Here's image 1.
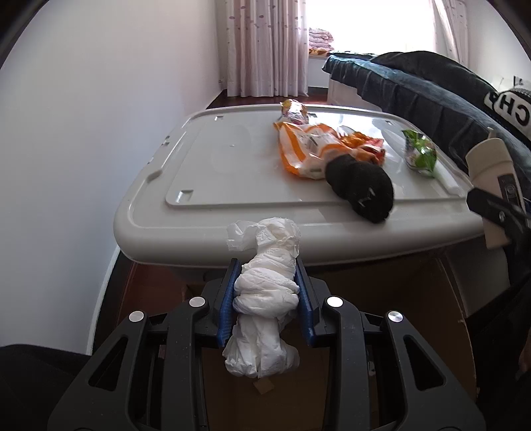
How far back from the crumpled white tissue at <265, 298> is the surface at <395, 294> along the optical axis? 24.3cm.
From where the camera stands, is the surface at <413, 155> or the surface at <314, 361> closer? The surface at <413, 155>.
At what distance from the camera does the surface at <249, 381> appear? 33.9cm.
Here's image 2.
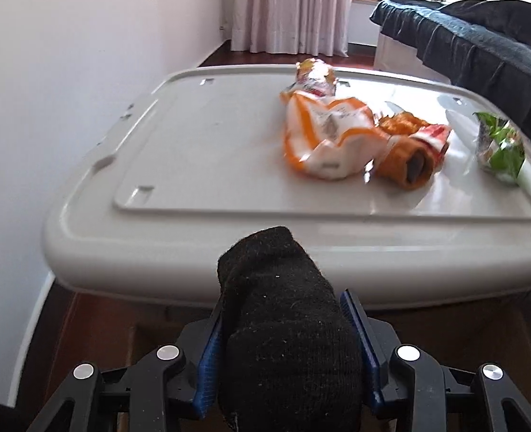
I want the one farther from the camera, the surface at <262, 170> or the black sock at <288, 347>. The surface at <262, 170>.
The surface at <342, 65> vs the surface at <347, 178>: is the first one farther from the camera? Yes.
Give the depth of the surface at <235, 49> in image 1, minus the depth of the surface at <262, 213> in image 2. 120.6cm.
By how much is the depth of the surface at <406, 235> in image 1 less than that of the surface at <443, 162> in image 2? 9.1cm.
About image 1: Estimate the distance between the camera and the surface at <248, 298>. 8.2cm.
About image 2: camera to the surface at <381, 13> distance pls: 109.9cm.
